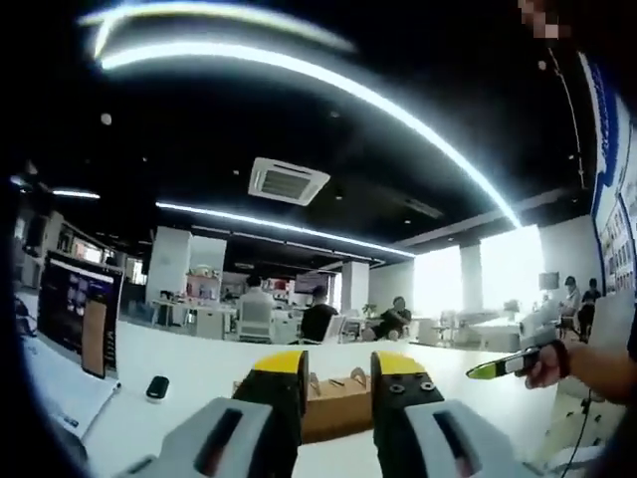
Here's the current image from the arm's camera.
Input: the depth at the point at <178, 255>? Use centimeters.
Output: 389.0 cm
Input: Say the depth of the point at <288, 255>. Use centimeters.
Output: 522.0 cm
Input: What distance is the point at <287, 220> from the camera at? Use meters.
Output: 4.120 m
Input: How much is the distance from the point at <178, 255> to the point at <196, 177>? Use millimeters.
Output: 2312 mm
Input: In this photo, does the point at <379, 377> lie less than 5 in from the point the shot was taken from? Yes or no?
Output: yes
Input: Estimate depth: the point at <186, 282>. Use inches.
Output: 126.5 in
